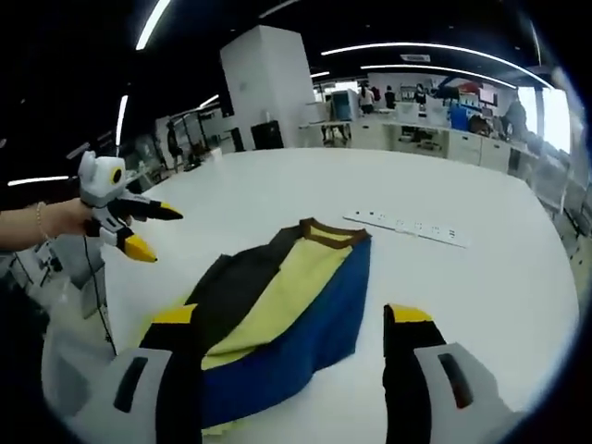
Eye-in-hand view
<question>Distance, the surface at <270, 143> to the surface at <306, 129> in metres? Return JSON.</question>
<answer>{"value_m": 0.72}</answer>
<question>How far away from the viewer does the surface at <243, 116> sit in metres? Return JSON.</question>
<answer>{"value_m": 2.87}</answer>
<question>The surface at <377, 126> closer than the surface at <427, 154>? Return JSON.</question>
<answer>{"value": true}</answer>
<question>I'd like the distance from the camera to the surface at <270, 143>. (Unit: metres) Return JSON.</question>
<answer>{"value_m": 2.61}</answer>
<question>Is the surface at <208, 313> at less than 0.1 meters from the camera? Return JSON.</question>
<answer>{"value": false}</answer>
<question>The surface at <243, 116> to the surface at <377, 126>, how far in metres? Return JSON.</question>
<answer>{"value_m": 2.16}</answer>
